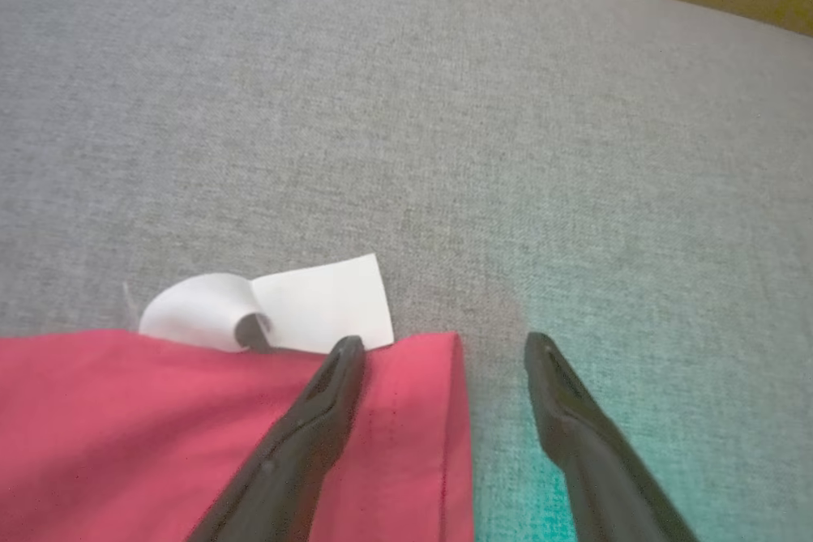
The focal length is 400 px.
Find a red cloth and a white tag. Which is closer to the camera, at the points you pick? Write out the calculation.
Red cloth: pixel (92, 429), depth ≈ 8.5 cm
White tag: pixel (319, 304), depth ≈ 10.7 cm
Compare the depths: 8.5 < 10.7
Closer: red cloth
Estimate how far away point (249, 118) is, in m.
0.127
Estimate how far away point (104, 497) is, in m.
0.084
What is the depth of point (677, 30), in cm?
18.3
